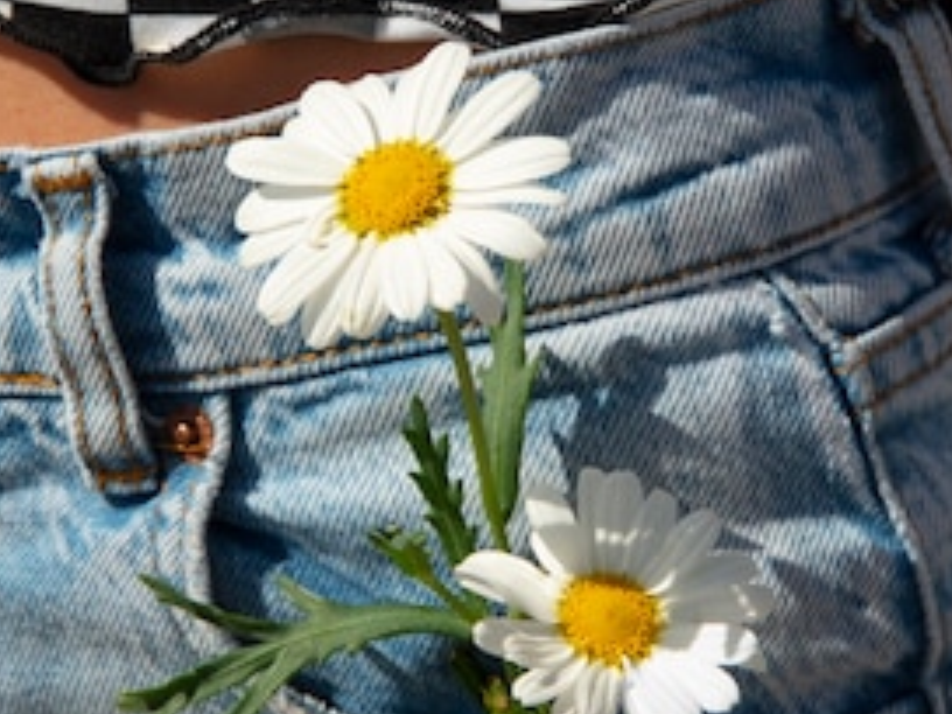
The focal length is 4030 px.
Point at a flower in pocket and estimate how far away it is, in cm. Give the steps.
Location: (393, 197)
Edge pixels: (243, 260), (547, 134)
Apparent size = sqrt((547 - 243)**2 + (260 - 134)**2) = 329 px
Physical size ~ 5.2 cm
Distance = focal length * physical size / apparent size = 4030 * 5.2 / 329 = 63.7 cm
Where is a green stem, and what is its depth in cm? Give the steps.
Location: (477, 428)
Edge pixels: (449, 309), (505, 551)
Apparent size = sqrt((505 - 449)**2 + (551 - 309)**2) = 248 px
Physical size ~ 3.9 cm
Distance = focal length * physical size / apparent size = 4030 * 3.9 / 248 = 63.4 cm
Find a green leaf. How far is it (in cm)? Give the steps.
Location: (281, 656)
Edge pixels: (120, 708), (449, 607)
Apparent size = sqrt((449 - 120)**2 + (708 - 607)**2) = 344 px
Physical size ~ 5.5 cm
Distance = focal length * physical size / apparent size = 4030 * 5.5 / 344 = 64.4 cm
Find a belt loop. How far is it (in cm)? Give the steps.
Location: (89, 327)
Edge pixels: (57, 155), (120, 498)
Apparent size = sqrt((120 - 57)**2 + (498 - 155)**2) = 349 px
Physical size ~ 5.7 cm
Distance = focal length * physical size / apparent size = 4030 * 5.7 / 349 = 65.8 cm
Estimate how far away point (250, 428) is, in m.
0.67
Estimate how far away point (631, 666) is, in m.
0.64
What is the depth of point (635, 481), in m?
0.64
